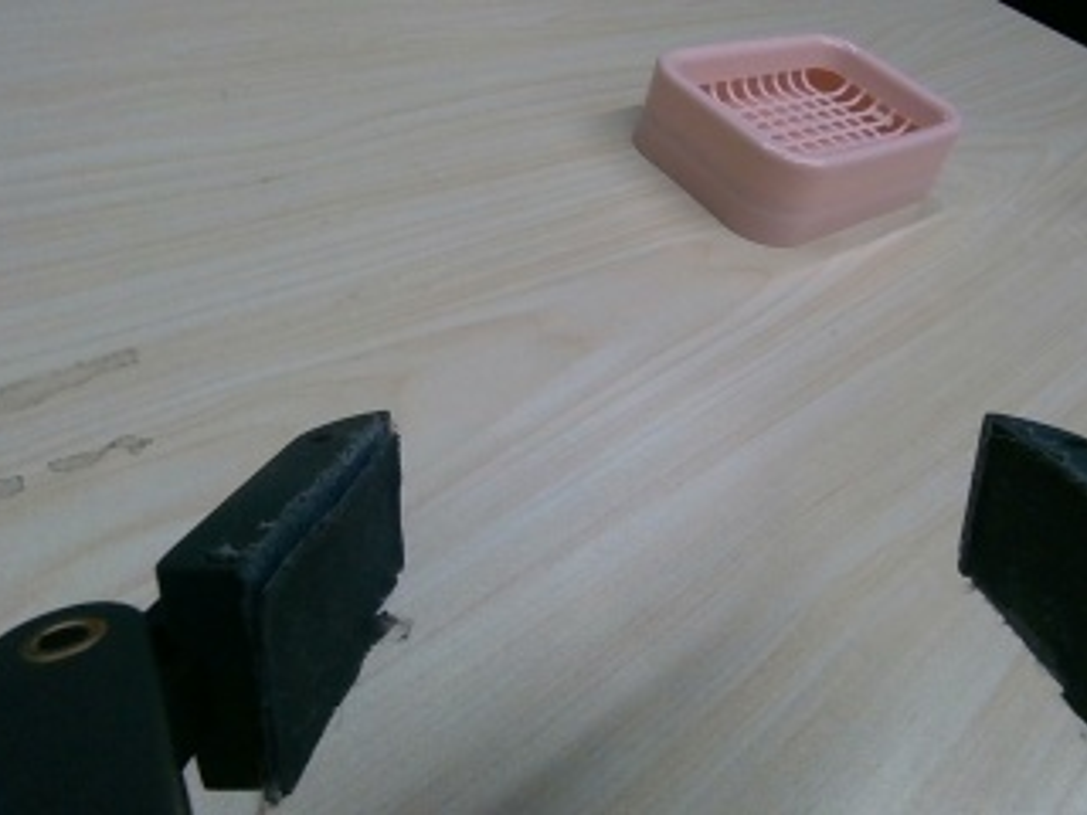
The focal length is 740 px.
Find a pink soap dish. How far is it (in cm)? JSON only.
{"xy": [827, 161], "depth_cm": 25.3}
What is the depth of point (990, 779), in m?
0.157
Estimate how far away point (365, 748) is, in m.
0.135
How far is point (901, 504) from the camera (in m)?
0.202
